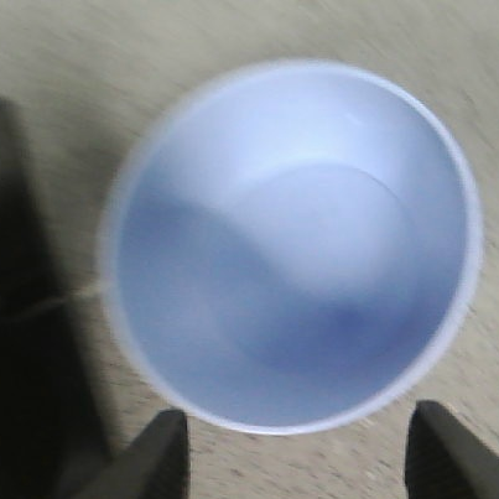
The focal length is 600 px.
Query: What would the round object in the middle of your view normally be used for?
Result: Holding food or small items.
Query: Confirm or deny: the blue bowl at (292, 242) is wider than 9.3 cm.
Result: yes
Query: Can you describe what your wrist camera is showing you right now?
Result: A pale blue, round, open container sits on a speckled, greyish-beige surface, with a shadow falling across its inside. A large dark shape runs along the left edge, and two dark gripper tips show at the bottom corners. The picture is somewhat blurry.
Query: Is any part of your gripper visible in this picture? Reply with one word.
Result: Yes
